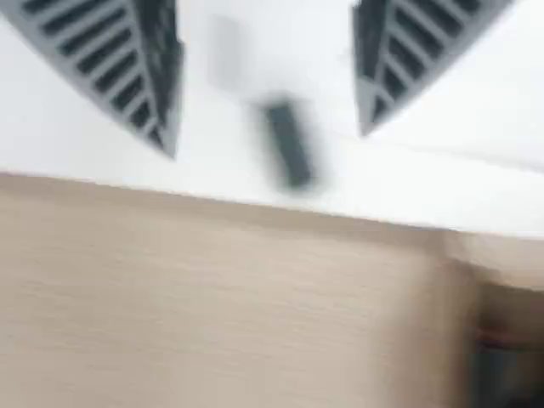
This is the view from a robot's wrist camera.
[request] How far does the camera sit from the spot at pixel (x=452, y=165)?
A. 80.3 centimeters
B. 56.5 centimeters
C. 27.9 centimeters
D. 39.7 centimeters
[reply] C.
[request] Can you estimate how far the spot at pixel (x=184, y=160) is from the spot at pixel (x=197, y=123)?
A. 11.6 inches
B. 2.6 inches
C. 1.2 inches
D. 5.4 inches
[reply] C.
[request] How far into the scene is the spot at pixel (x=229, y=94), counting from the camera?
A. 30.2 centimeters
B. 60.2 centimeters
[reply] A.
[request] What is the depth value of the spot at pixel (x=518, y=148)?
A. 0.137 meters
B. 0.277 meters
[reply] B.
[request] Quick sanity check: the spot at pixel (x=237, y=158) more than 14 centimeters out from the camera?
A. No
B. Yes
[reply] B.
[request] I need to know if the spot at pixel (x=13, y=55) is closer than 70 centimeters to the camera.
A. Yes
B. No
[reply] A.
